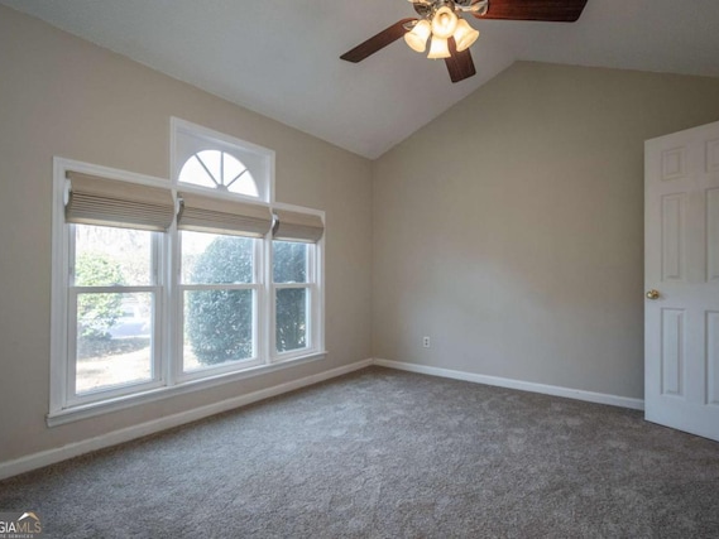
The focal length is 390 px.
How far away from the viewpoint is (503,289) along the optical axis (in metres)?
3.89

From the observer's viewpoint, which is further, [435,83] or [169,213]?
[435,83]

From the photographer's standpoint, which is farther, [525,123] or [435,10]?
[525,123]

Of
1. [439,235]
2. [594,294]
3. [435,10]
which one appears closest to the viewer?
[435,10]

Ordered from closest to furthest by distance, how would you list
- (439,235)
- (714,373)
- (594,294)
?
(714,373)
(594,294)
(439,235)

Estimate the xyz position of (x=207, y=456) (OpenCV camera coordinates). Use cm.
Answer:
(-93, 115, 243)

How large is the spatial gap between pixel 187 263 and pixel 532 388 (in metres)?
3.29

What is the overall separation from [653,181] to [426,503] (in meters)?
2.81

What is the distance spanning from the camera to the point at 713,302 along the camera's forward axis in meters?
2.60

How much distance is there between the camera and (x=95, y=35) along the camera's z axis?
8.18 ft

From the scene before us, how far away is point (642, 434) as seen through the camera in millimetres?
2687

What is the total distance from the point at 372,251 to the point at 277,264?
144cm

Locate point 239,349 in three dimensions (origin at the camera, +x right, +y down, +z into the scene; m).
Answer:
(-1.05, 0.70, 3.45)

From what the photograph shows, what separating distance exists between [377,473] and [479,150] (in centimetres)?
325

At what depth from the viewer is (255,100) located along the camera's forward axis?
336cm

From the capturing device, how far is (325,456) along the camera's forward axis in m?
2.43

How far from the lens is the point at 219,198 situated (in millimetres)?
3207

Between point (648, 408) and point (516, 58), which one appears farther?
point (516, 58)

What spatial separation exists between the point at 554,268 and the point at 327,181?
2442 millimetres

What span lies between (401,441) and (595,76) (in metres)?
3.49

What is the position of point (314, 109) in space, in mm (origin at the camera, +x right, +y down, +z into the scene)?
(-425, -1512, 3684)

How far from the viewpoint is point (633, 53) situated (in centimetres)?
300

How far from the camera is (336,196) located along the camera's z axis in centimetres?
435
